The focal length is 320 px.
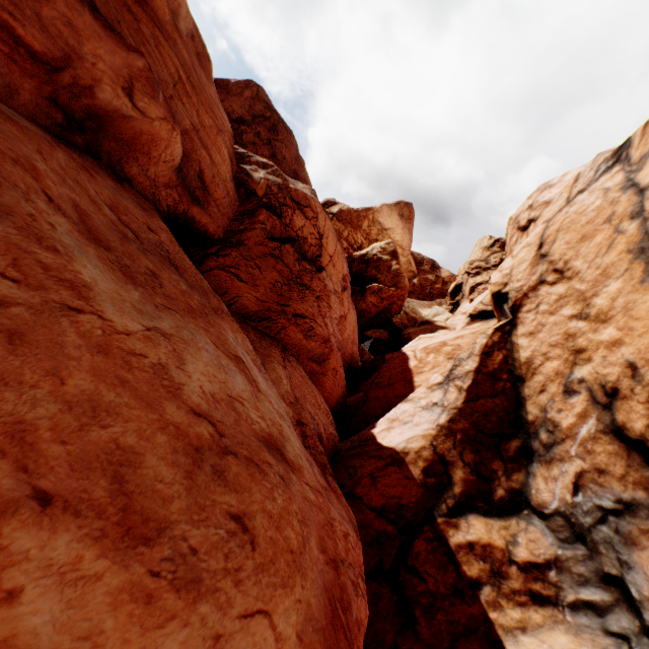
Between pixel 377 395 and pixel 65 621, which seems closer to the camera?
pixel 65 621

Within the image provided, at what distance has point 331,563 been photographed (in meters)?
5.99

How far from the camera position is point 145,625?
3602mm

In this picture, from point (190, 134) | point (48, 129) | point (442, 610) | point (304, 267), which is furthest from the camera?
point (304, 267)

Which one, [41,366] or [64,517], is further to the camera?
[41,366]

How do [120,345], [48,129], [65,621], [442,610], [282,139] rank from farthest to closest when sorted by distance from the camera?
[282,139]
[48,129]
[442,610]
[120,345]
[65,621]

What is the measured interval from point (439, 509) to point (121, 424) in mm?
10064

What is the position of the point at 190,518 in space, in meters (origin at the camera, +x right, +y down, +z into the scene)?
(-1.77, 2.55, 4.27)

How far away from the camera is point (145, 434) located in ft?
14.9

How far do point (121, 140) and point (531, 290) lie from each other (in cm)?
1618

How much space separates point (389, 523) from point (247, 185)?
18849 millimetres

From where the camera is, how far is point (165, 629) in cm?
366

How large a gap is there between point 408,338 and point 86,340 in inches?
1510

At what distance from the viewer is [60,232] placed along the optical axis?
18.9 ft

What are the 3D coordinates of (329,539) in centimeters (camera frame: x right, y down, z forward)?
(9, 417, 628)

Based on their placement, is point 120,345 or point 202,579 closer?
point 202,579

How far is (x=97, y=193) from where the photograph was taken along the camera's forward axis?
830 cm

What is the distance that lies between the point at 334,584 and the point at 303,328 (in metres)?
10.7

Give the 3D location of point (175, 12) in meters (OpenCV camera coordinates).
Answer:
(-8.18, -17.18, 17.88)

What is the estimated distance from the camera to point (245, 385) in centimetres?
731

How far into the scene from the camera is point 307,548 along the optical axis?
17.9 feet

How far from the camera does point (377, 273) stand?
138ft

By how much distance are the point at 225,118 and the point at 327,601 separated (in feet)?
80.8
